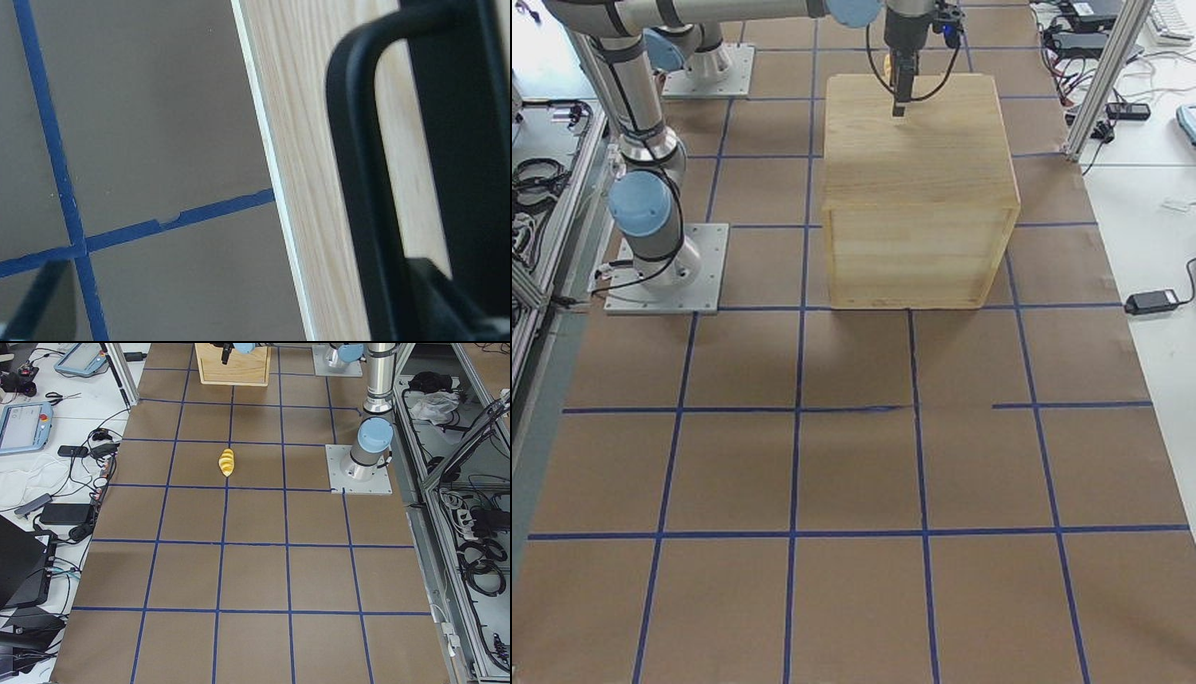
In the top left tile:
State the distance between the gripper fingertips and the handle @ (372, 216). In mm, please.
48
